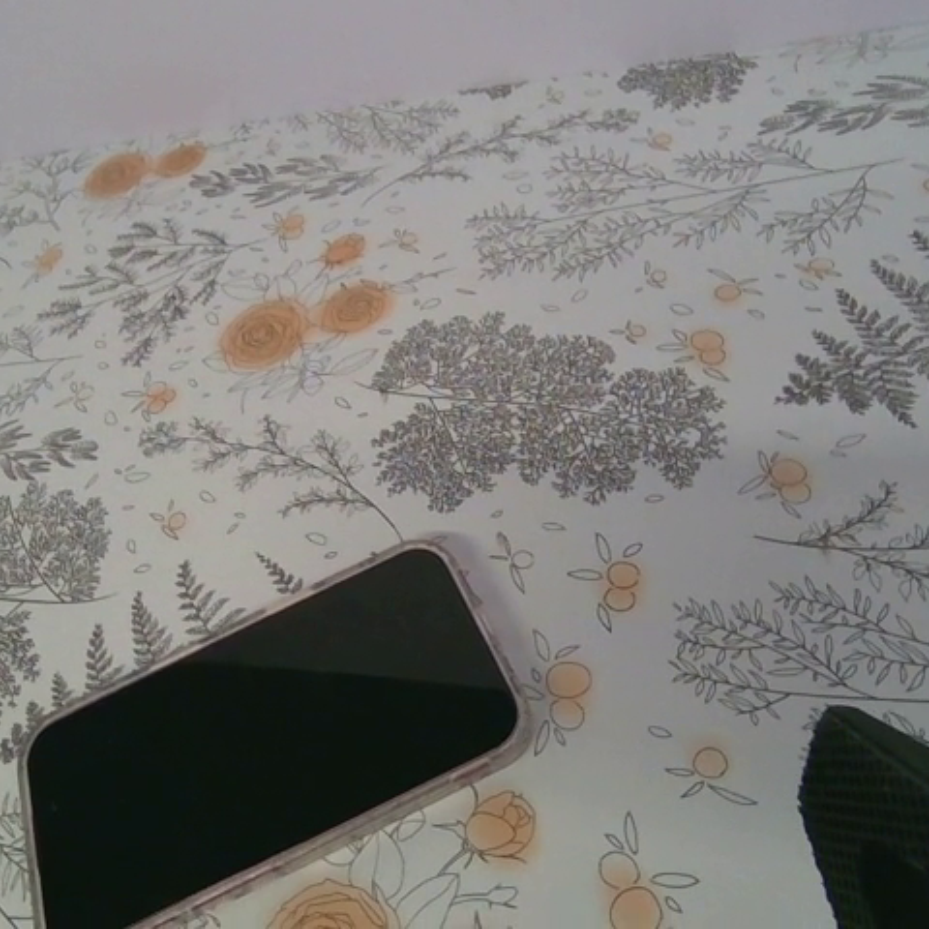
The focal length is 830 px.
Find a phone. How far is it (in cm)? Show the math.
Location: (341, 707)
Edge pixels: (29, 860), (490, 636)
Size in pixels = √((490 - 29)² + (860 - 636)²) = 513 px
Physical size ≈ 15.0 cm
Distance from the camera = focal length × physical size / size in pixels = 830 × 15.0 / 513 = 24.3 cm
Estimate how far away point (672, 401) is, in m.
0.283
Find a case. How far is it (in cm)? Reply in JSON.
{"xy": [508, 753], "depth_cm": 22.8}
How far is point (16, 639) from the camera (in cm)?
30.2
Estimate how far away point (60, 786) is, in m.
0.252
